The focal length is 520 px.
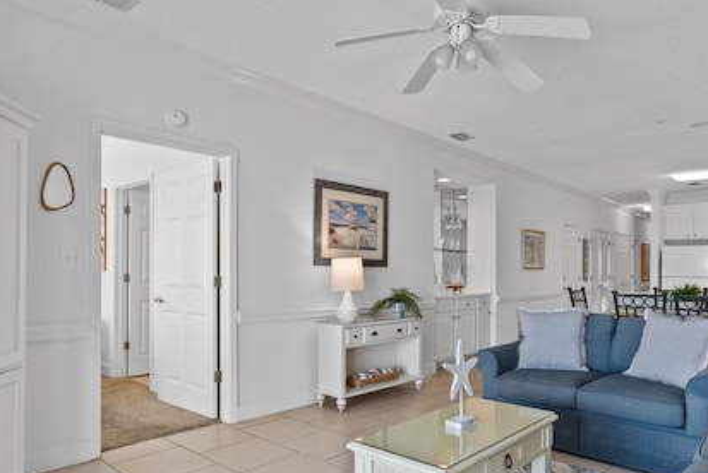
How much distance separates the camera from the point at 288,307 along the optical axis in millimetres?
4373

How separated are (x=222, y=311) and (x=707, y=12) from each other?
372 cm

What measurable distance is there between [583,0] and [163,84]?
270 cm

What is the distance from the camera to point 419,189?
224 inches

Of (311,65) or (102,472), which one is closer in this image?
(102,472)

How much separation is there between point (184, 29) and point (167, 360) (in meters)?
2.73

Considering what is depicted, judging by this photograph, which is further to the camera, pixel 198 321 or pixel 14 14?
pixel 198 321

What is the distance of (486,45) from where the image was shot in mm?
2845

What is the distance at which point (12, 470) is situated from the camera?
2443 millimetres

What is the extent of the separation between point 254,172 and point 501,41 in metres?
2.06

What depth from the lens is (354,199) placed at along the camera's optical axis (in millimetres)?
4923

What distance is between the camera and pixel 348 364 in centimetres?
482

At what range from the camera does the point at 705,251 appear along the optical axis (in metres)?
8.23

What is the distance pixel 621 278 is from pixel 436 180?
21.6 ft

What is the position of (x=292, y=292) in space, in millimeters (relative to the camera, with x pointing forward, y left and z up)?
(4408, 517, -481)

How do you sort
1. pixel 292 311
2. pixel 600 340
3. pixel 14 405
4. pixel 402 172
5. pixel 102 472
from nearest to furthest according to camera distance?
1. pixel 14 405
2. pixel 102 472
3. pixel 600 340
4. pixel 292 311
5. pixel 402 172

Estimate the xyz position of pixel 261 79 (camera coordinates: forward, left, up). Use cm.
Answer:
(416, 71, 121)

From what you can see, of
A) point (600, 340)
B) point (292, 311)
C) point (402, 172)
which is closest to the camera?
point (600, 340)

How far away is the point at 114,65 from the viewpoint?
346 centimetres

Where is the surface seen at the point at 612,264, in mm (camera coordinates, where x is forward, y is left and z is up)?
(10451, -5357, -597)

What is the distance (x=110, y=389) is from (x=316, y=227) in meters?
2.61

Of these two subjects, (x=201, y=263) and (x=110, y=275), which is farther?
(x=110, y=275)

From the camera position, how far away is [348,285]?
446cm
